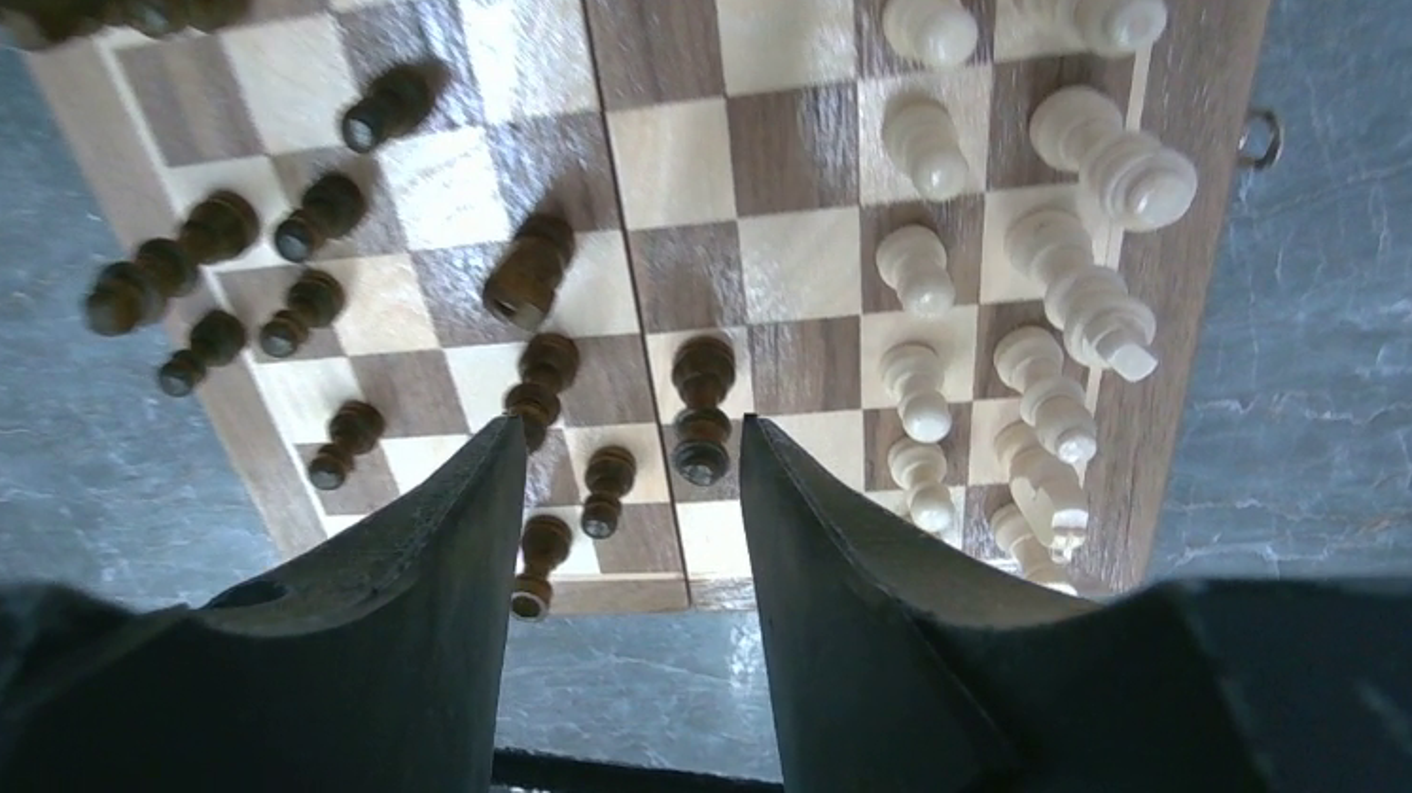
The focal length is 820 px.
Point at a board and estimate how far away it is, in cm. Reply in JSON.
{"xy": [648, 17], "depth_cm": 18.1}
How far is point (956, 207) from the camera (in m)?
0.197
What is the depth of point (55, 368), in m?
0.285
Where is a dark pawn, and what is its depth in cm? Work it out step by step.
Pixel: (218, 337)
Edge pixels: (164, 391), (235, 320)
Span in pixels = √((235 - 164)² + (391 - 320)²) = 100 px
True span ≈ 2.8 cm
Distance = focal length × true span / span in pixels = 820 × 2.8 / 100 = 23.0 cm
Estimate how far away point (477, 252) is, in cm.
21.6
